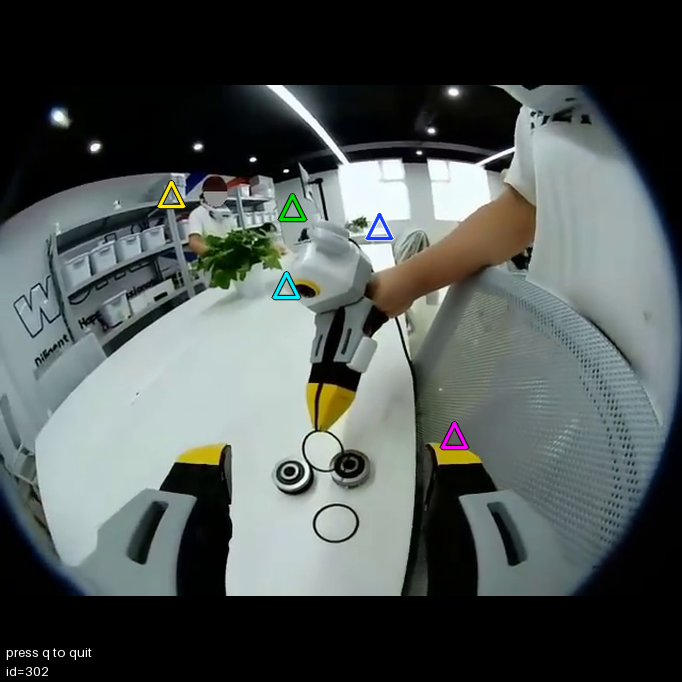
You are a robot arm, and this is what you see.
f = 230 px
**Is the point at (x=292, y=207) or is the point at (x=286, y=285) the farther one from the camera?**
the point at (x=292, y=207)

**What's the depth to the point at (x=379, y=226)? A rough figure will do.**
4.9 m

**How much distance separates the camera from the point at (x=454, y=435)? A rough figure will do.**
0.2 m

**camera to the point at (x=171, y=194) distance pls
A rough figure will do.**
1.6 m

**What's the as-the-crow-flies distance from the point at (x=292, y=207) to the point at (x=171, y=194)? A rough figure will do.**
3.7 m

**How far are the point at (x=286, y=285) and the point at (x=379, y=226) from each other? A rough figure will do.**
5.6 m

